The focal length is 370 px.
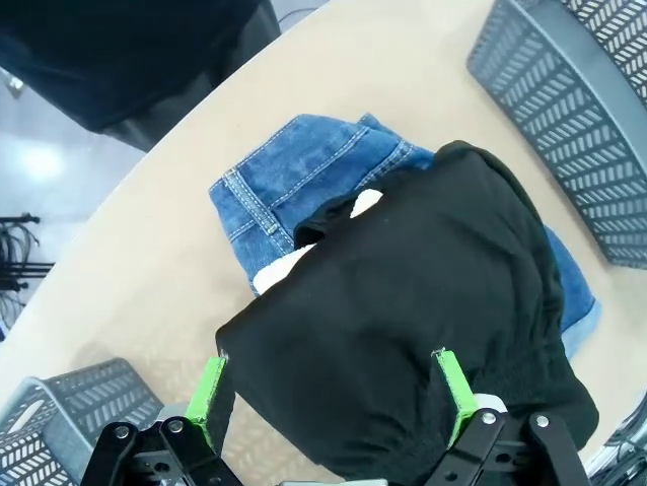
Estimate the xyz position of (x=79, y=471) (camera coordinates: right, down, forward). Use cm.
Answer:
(-29.4, 27.5, 30.8)

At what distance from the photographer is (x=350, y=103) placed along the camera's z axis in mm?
323

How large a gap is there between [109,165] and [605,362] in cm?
151.6

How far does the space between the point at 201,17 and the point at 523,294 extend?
42.3 centimetres

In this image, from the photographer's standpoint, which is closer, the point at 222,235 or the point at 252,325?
the point at 252,325

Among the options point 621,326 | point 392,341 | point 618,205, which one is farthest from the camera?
point 621,326

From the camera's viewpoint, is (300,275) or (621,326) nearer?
(300,275)

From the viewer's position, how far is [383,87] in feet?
1.062

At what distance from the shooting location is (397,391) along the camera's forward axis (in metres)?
0.164

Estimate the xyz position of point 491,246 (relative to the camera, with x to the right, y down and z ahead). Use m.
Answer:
(0.081, 0.001, 0.165)

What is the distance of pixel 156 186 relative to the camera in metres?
0.325

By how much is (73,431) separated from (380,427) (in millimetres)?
368

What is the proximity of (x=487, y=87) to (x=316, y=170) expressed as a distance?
20.0 cm

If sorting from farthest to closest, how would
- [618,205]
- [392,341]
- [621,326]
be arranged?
[621,326]
[618,205]
[392,341]

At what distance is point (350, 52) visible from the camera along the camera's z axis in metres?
0.326

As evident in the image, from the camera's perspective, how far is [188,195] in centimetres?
32.4

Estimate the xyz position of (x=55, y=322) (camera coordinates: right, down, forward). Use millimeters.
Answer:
(-295, 87, 321)

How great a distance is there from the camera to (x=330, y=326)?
15.7 centimetres

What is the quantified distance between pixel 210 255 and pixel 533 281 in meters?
0.260

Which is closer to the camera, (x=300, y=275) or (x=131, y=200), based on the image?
(x=300, y=275)

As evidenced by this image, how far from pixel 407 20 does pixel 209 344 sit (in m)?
0.376

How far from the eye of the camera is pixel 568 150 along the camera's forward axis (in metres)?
0.268

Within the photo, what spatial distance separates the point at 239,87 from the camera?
328 millimetres
